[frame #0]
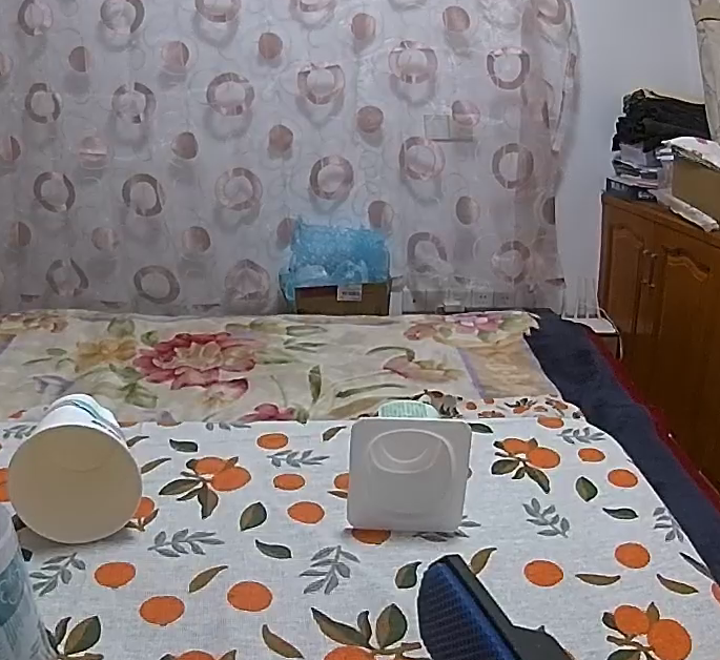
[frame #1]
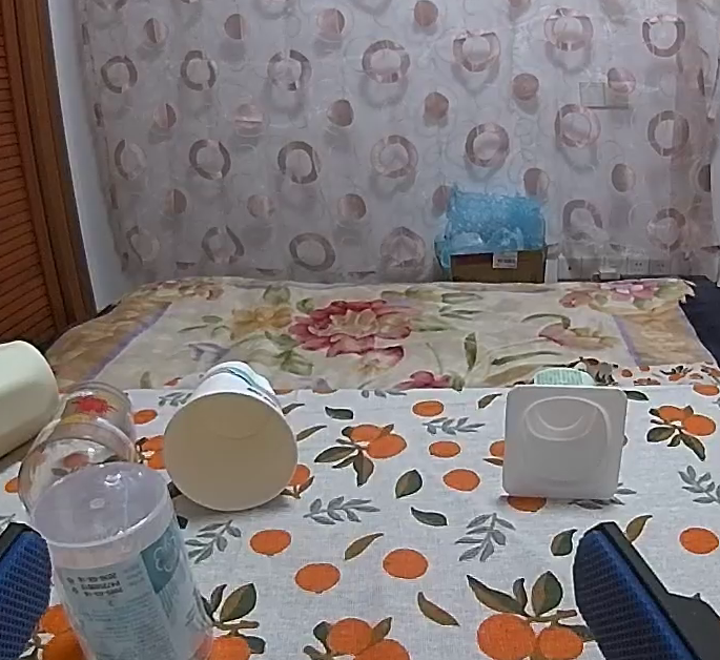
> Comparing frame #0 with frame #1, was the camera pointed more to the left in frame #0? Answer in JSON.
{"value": "no"}
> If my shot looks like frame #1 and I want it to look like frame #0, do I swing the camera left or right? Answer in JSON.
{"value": "right"}
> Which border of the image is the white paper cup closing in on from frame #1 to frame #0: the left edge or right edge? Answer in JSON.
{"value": "left edge"}
